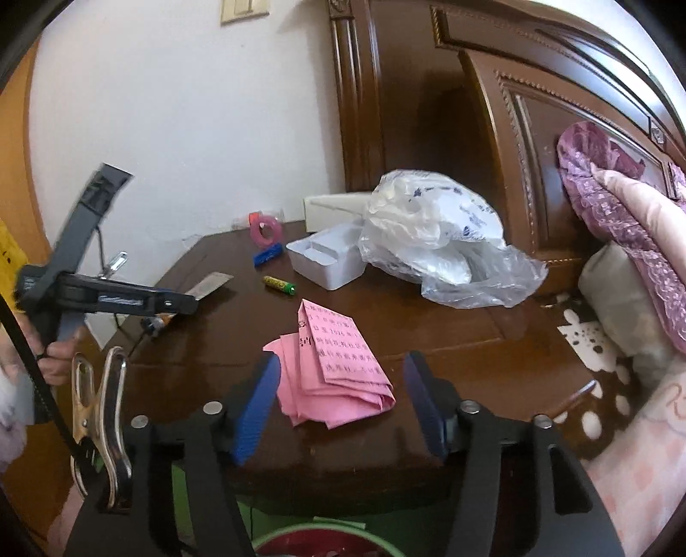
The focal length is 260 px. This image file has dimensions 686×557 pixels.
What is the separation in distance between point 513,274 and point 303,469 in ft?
0.669

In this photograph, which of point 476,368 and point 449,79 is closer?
point 476,368

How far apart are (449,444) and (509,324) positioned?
16.4cm

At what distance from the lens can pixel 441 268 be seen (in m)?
0.195

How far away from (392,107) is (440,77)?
0.104m

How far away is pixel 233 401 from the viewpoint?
0.076 metres

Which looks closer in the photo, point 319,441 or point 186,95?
point 319,441

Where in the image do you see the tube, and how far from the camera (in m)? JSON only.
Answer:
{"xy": [212, 283], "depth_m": 0.271}

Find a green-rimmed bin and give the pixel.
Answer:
(322, 529)

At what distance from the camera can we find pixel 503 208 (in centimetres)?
25.8

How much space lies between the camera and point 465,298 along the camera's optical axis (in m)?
0.192

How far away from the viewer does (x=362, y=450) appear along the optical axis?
0.120m

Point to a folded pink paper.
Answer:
[338,377]

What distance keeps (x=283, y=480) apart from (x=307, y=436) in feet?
0.099

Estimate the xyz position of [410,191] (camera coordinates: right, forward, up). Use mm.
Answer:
(51, 186, 72)

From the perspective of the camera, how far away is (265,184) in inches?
16.43

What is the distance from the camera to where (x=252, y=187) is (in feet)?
1.375

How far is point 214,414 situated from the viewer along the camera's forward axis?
6.7 centimetres

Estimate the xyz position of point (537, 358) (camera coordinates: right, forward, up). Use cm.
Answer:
(14.2, 14.9, -5.4)

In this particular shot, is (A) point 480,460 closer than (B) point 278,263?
Yes
